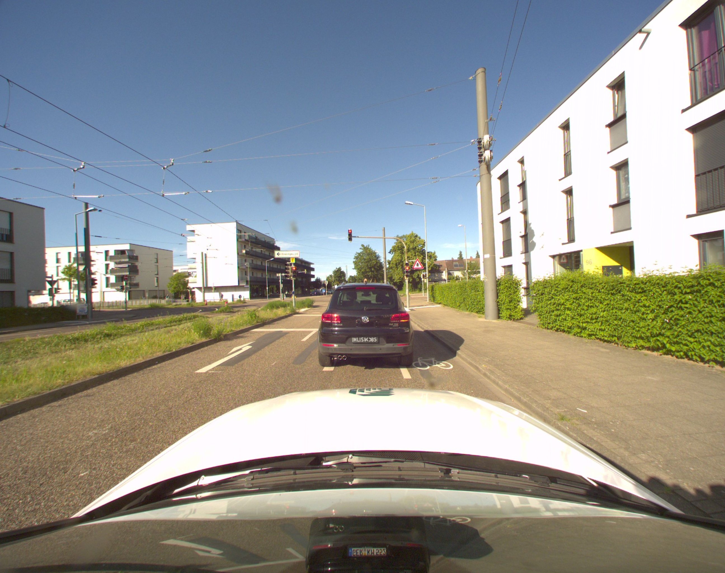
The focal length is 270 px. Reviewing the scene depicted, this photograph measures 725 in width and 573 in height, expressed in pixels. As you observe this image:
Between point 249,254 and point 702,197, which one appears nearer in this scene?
point 702,197

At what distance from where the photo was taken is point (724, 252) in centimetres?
663

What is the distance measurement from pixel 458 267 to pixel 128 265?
76.6 meters

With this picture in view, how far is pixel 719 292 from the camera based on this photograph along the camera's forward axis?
4070mm

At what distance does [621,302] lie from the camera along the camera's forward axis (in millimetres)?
5641

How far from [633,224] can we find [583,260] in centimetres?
221

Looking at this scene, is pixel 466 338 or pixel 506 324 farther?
pixel 506 324

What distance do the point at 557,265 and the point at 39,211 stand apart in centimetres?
3692

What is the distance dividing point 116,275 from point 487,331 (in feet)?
250

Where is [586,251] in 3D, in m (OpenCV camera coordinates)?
(8.67, -1.32, 10.73)

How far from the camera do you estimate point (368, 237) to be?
19758mm

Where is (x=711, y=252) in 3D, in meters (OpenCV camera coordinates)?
(9.04, -0.85, 7.12)

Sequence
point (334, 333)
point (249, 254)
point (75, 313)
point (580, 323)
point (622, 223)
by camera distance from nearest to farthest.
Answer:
point (334, 333)
point (580, 323)
point (622, 223)
point (75, 313)
point (249, 254)

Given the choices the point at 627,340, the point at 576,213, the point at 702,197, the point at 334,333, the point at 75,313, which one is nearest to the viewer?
the point at 334,333

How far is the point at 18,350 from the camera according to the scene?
786 cm

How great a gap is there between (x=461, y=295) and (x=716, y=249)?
889 centimetres

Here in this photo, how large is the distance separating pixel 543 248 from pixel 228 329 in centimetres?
1445

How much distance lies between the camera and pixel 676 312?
458 cm

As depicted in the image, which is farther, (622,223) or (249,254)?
(249,254)

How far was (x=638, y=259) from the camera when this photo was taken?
8742 mm

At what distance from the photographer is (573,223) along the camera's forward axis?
1171 cm

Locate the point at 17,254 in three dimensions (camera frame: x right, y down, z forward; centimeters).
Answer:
(-2624, -224, 2033)

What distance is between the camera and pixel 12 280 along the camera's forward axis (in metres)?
20.1
